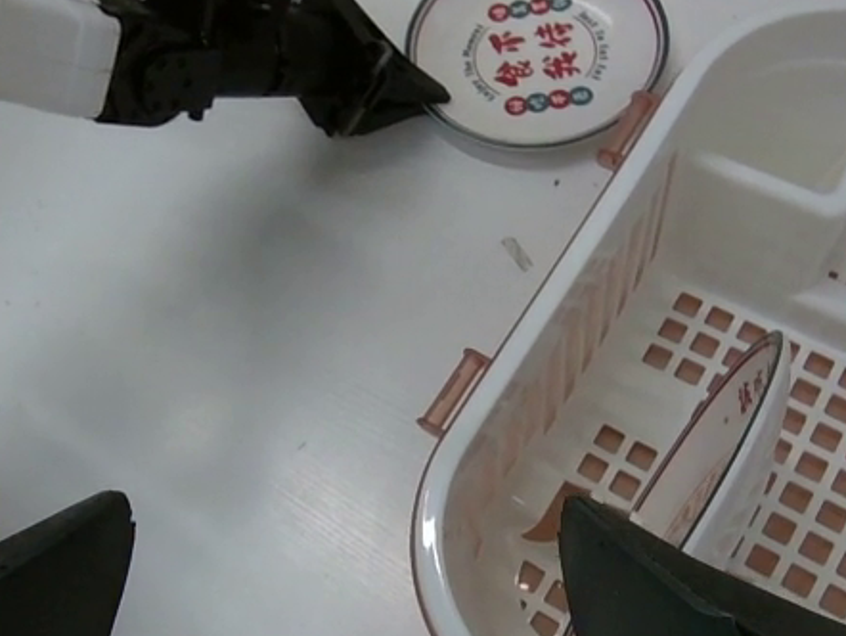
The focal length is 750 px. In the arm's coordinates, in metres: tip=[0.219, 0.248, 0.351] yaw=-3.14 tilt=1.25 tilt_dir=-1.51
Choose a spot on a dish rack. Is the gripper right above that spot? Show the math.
Dish rack: at (789, 190)
Going straight down, the gripper lands at: (429, 614)
Offset right in the picture ≈ 0.197 m
Offset up in the picture ≈ 0.227 m
Picture right, in the arm's axes = (cos(yaw), sin(yaw)) = (cos(-3.14), sin(-3.14)) = (-1.000, -0.002)
Picture up, in the arm's axes = (-sin(yaw), cos(yaw)) = (0.002, -1.000)
Move = offset right × picture right + offset up × picture up = 0.197 × (-1.000, -0.002) + 0.227 × (0.002, -1.000) = (-0.197, -0.227) m
New position = tip + move = (0.219, 0.248) + (-0.197, -0.227) = (0.022, 0.021) m
Length of the move = √((-0.197)² + (-0.227)²) = 0.301 m
Lined up (within 0.02 m)? 0.301 ≥ 0.02, so no
